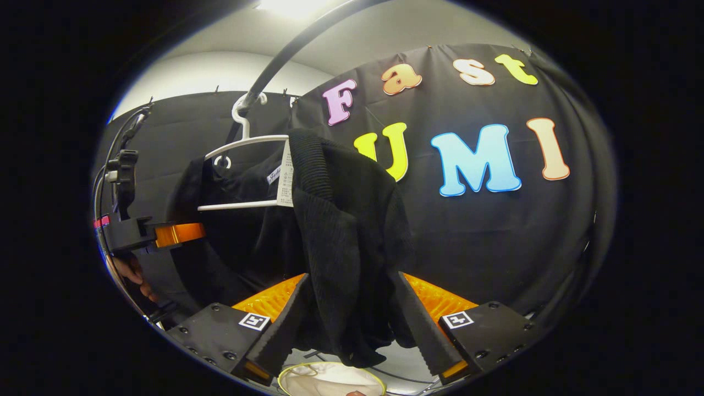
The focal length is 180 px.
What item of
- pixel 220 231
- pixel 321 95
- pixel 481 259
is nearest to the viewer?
pixel 220 231

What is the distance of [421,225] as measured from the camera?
2.370ft

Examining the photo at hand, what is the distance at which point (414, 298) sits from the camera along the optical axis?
0.308ft

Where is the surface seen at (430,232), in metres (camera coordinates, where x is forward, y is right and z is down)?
(0.698, 0.333, 0.150)

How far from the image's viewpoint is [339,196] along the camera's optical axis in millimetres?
196

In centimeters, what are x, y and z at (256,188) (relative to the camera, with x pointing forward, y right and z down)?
(24.1, -15.2, -2.4)

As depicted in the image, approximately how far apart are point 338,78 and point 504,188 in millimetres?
1205

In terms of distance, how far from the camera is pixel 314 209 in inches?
6.66

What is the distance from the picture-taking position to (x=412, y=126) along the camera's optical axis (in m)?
0.704

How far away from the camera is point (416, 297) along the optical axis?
96 mm

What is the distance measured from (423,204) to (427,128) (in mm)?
381

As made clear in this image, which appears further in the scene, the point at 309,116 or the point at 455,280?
the point at 309,116

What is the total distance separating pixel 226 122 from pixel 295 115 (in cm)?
65.7

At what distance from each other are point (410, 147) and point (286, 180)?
2.188 ft

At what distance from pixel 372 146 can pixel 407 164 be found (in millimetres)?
219

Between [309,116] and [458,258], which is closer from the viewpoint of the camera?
[458,258]

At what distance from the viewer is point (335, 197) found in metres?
0.194

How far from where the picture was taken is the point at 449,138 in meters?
0.608

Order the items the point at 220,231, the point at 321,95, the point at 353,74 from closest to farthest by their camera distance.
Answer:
the point at 220,231 < the point at 353,74 < the point at 321,95

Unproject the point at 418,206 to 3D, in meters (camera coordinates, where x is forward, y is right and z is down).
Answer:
(0.728, 0.279, 0.021)

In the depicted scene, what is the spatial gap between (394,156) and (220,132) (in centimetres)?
145.6

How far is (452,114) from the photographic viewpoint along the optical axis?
0.576 meters

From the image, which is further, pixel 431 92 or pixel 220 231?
pixel 431 92
